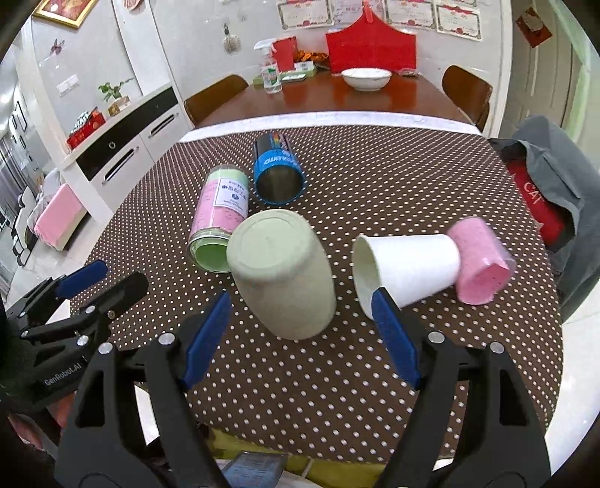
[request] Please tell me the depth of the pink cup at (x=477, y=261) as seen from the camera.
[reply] 15.7 cm
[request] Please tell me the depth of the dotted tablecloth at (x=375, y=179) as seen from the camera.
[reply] 32.7 cm
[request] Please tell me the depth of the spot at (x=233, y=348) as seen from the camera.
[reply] 20.3 cm
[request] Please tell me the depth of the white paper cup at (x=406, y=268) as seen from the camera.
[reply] 16.1 cm
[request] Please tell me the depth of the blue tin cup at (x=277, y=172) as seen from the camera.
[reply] 29.1 cm
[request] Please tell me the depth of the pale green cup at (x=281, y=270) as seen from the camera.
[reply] 13.2 cm
